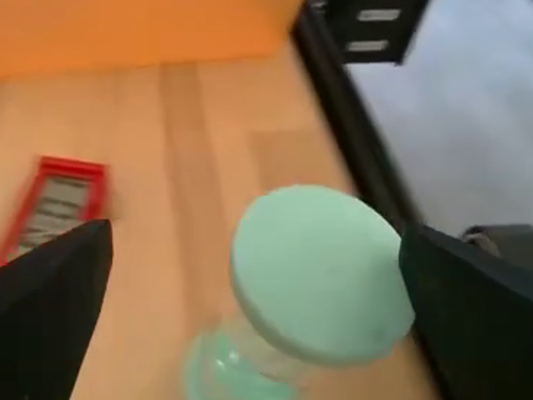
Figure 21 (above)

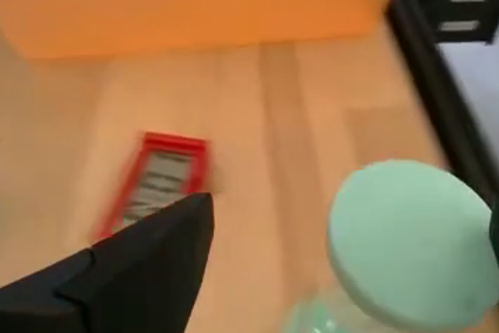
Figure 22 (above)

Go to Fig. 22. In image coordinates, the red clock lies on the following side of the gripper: left.
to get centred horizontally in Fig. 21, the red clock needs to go right.
